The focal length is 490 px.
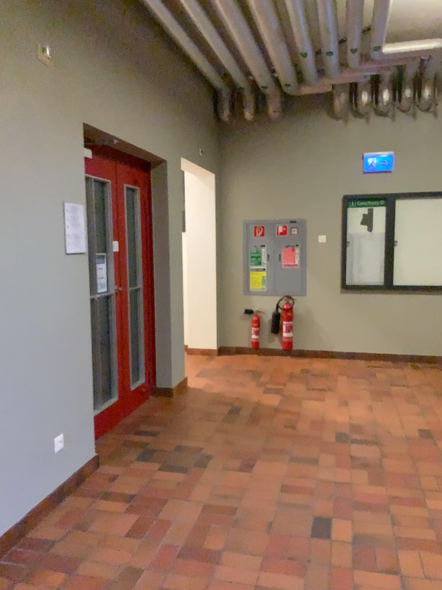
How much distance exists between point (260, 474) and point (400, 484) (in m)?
0.83

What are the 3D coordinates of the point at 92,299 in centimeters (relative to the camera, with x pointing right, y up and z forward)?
(-96, -8, 370)

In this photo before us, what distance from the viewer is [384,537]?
242cm

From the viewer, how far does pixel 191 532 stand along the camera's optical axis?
2.47 metres

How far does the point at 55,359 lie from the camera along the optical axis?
2758mm

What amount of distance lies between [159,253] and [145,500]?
7.61 ft

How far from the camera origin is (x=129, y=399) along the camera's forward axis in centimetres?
421

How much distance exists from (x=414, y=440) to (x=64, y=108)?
3.19 meters

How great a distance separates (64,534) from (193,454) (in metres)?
1.10

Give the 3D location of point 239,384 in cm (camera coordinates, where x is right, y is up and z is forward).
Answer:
(19, -97, 495)

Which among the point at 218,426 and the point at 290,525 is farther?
the point at 218,426

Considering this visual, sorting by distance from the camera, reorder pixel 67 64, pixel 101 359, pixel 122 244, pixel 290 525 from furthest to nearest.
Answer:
pixel 122 244
pixel 101 359
pixel 67 64
pixel 290 525

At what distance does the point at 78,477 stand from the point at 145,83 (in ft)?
9.72

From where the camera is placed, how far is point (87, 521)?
101 inches

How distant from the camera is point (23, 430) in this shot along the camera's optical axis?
2475 millimetres

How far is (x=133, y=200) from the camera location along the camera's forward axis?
431 centimetres

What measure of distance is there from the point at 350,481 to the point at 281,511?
55 cm

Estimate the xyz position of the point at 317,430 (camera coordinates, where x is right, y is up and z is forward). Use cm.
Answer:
(74, -108, 374)

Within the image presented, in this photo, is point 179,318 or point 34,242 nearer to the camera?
point 34,242

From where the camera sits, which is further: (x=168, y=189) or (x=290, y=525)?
(x=168, y=189)

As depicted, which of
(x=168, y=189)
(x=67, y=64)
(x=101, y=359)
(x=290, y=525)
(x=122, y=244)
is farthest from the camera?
(x=168, y=189)

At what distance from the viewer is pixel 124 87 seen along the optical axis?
357 cm

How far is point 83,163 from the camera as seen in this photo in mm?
3219
